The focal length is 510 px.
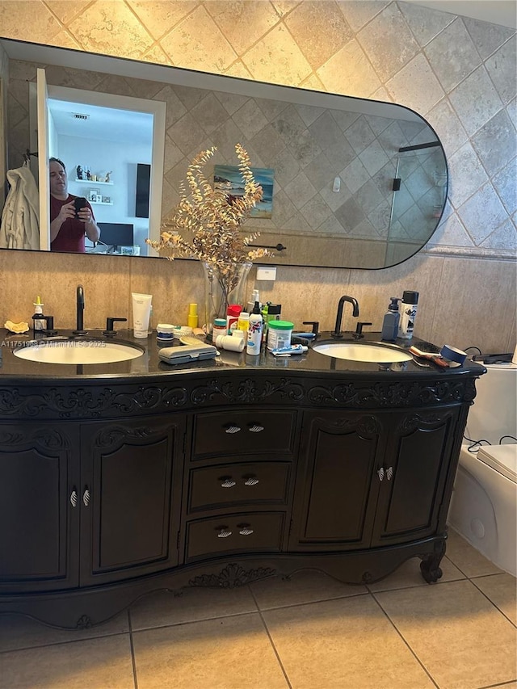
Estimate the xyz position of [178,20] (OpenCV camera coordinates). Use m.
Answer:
(-0.28, -1.15, 1.80)

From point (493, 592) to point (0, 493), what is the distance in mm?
1909

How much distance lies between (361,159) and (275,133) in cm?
40

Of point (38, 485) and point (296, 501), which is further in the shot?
point (296, 501)

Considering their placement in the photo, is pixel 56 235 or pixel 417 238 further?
pixel 417 238

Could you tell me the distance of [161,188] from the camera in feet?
6.17

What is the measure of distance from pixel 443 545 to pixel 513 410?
850 mm

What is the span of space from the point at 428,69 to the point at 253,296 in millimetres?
1231

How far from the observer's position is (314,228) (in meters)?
2.14

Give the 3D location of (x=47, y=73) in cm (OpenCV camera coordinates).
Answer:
(-71, -91, 170)

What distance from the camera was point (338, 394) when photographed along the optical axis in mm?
1725

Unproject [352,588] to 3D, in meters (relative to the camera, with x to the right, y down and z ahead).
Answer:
(0.38, 0.98, 2.04)

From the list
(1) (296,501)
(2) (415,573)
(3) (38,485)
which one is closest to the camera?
(3) (38,485)

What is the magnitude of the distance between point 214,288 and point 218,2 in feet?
3.36

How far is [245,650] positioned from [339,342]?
3.86ft

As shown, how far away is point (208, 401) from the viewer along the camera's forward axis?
5.33 feet

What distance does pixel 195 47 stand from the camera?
6.02 feet

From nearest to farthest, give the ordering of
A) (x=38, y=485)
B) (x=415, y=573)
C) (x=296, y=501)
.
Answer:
(x=38, y=485)
(x=296, y=501)
(x=415, y=573)

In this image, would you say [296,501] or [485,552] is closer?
[296,501]

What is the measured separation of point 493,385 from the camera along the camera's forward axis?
2.46 metres

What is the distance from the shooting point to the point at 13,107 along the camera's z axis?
1.69m

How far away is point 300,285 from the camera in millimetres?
2193

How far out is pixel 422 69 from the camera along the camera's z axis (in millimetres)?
2131
